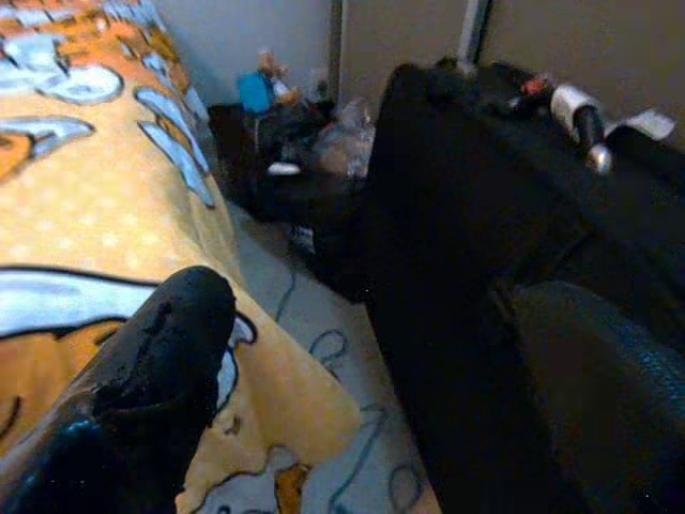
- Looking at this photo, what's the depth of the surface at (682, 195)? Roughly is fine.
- 0.44 m
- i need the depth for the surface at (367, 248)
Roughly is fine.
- 0.95 m
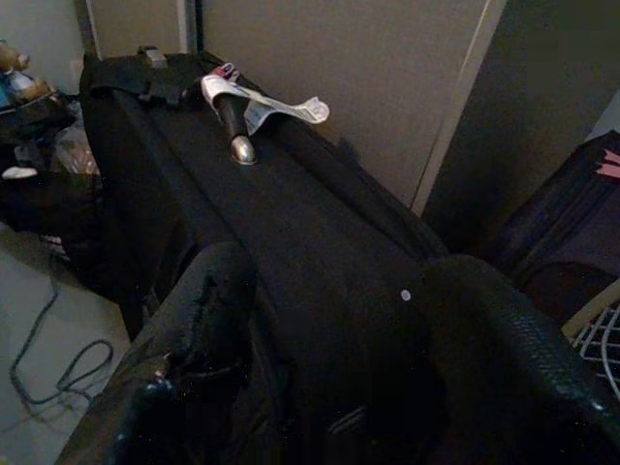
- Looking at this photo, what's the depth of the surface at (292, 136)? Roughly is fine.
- 0.45 m
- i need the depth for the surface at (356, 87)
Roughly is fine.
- 0.56 m
